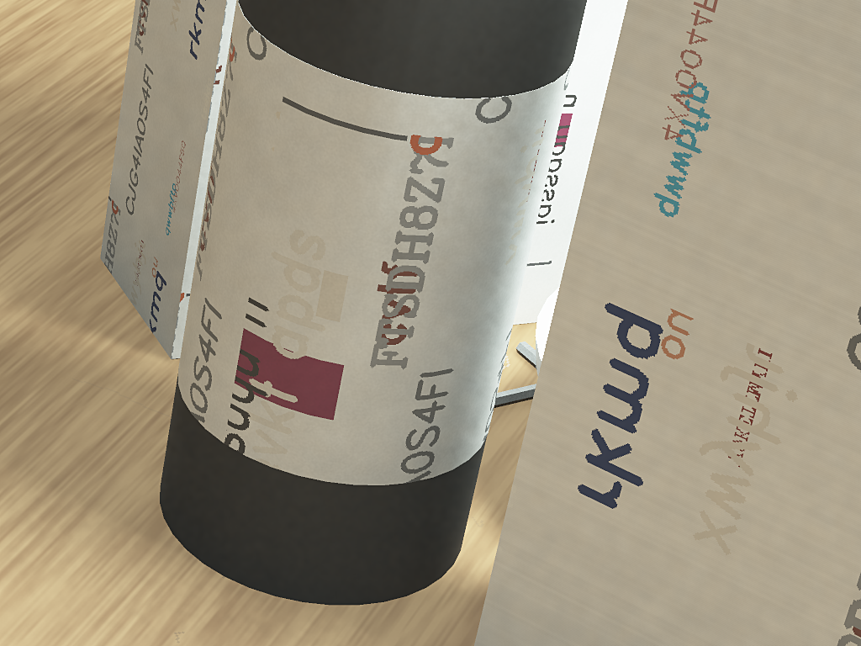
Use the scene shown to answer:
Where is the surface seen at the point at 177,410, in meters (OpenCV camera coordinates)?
(-0.070, 0.024, 0.724)

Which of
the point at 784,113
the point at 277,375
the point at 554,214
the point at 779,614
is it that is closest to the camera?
the point at 784,113

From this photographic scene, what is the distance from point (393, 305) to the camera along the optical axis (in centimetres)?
67.0

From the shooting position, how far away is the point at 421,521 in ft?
2.341

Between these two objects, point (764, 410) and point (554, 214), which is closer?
point (764, 410)

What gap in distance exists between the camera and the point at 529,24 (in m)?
0.640

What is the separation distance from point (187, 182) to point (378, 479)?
135 millimetres

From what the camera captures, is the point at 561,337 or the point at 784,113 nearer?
the point at 784,113

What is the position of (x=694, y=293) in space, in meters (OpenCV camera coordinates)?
(0.062, -0.007, 0.616)

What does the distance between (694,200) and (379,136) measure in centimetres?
8.4

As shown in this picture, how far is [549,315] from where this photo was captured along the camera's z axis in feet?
2.549

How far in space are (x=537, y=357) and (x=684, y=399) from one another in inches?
5.39

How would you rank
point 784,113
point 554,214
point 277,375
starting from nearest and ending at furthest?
1. point 784,113
2. point 277,375
3. point 554,214

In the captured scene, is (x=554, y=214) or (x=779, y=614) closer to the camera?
(x=779, y=614)

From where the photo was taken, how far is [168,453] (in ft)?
2.408

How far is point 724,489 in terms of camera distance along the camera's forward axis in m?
0.632

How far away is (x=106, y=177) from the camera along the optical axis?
905mm

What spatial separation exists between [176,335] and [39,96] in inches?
7.03

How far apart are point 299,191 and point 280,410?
0.208ft

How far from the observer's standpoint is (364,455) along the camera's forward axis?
0.692 metres

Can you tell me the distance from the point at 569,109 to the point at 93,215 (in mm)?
168

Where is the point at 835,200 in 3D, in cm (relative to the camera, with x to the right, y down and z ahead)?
(9.1, -2.7, 58.9)

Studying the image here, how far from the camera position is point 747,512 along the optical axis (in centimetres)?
63.1
